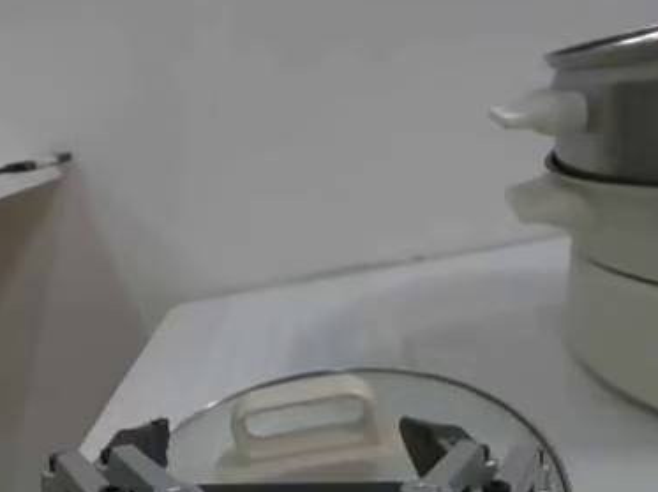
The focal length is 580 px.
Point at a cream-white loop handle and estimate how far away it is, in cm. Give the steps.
Pixel: (327, 390)
Opposite edges: (298, 381), (308, 451)
Size in the image = sqrt((308 - 298)^2 + (451 - 381)^2) = 71 px
True size ≈ 4.3 cm
Distance = focal length * true size / size in the image = 580 * 4.3 / 71 = 35.1 cm
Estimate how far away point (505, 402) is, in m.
0.403
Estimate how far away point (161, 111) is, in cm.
69.4
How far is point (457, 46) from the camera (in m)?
0.634
